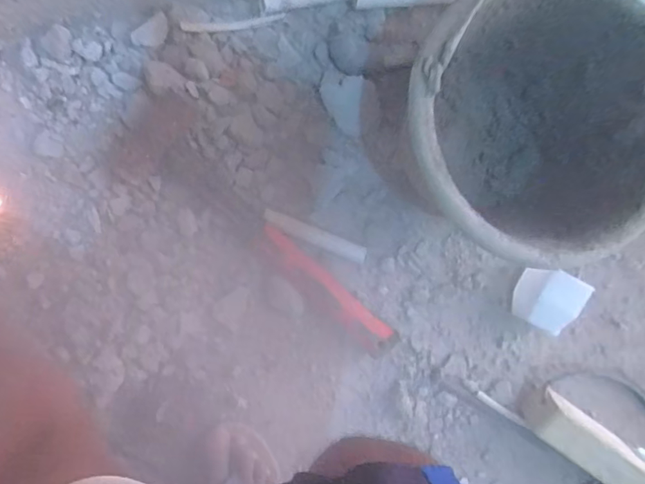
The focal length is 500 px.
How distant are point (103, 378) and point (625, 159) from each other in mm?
564

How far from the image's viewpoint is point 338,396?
592mm

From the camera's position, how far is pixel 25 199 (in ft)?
1.801

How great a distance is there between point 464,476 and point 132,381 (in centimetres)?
40.5

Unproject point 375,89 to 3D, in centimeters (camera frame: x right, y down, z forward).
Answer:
(5.8, -17.1, 57.9)

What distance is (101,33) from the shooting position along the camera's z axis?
540 millimetres

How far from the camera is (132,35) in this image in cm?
54.4

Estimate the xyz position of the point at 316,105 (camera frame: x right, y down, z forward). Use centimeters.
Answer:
(-0.8, -15.5, 58.0)

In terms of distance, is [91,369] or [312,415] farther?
[312,415]

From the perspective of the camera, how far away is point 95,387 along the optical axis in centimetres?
51.7

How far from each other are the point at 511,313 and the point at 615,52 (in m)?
0.290

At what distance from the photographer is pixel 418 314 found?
60.8cm

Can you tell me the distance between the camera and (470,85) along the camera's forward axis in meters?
0.577

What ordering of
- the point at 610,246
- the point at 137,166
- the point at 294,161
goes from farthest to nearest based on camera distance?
the point at 294,161, the point at 137,166, the point at 610,246

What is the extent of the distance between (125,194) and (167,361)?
195 millimetres

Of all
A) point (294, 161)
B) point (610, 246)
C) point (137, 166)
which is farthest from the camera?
point (294, 161)

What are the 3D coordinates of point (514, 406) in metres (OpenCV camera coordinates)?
(0.225, 0.195, 0.622)

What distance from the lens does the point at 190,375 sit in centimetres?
56.6

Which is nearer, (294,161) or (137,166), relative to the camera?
(137,166)

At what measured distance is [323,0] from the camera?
1.868 feet

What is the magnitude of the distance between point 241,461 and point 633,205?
46.6cm

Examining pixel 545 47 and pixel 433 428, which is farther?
pixel 433 428

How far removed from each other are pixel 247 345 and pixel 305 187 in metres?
0.195
